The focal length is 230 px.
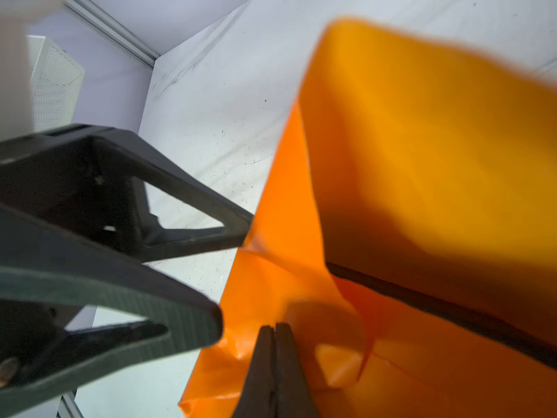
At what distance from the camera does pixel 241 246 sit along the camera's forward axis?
11.5 cm

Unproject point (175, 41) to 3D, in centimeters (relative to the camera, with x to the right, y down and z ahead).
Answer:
(-23.1, -35.3, 51.5)

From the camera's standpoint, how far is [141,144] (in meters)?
0.112

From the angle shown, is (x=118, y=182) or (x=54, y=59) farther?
(x=54, y=59)

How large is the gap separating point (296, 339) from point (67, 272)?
75mm

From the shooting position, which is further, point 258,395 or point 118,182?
point 118,182

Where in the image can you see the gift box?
[467, 319]

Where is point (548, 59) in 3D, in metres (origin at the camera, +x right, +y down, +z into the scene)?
(0.188, -0.098, 0.165)

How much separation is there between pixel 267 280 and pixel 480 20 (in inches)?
10.22

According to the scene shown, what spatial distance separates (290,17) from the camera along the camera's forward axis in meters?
0.317

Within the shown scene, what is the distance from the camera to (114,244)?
0.124 m

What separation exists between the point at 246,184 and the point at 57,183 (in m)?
0.221

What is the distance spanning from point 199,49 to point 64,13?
0.278 metres

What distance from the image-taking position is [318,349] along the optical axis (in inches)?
3.43

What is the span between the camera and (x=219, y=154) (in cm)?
34.7

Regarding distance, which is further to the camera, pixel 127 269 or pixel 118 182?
pixel 118 182

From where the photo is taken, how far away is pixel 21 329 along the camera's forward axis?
6.9 centimetres

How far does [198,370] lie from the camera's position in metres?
0.112
